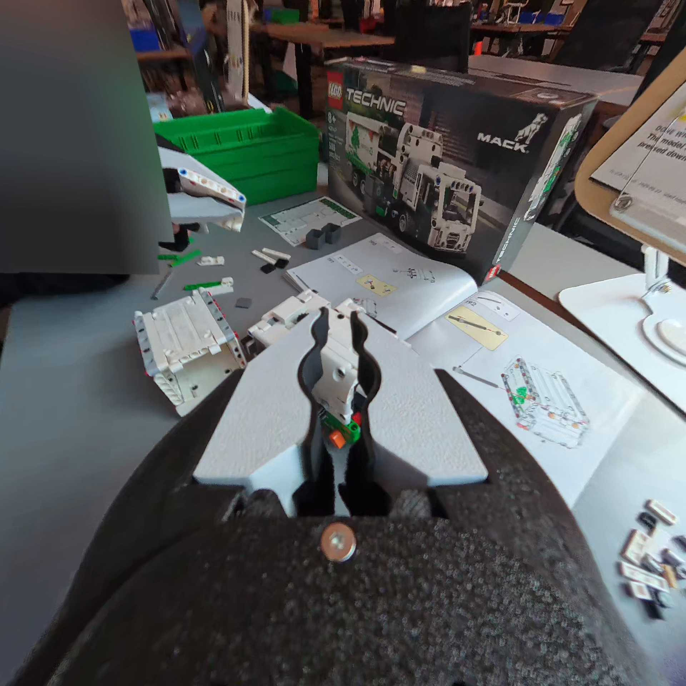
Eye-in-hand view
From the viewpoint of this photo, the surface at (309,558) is 1.9 inches away.
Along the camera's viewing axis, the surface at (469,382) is 11.2 inches out.
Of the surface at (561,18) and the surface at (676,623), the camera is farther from the surface at (561,18).
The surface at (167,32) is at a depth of 77.7 inches.
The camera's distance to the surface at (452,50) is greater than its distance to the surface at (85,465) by 35.5 inches.
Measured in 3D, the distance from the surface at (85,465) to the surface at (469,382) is 13.8 inches.
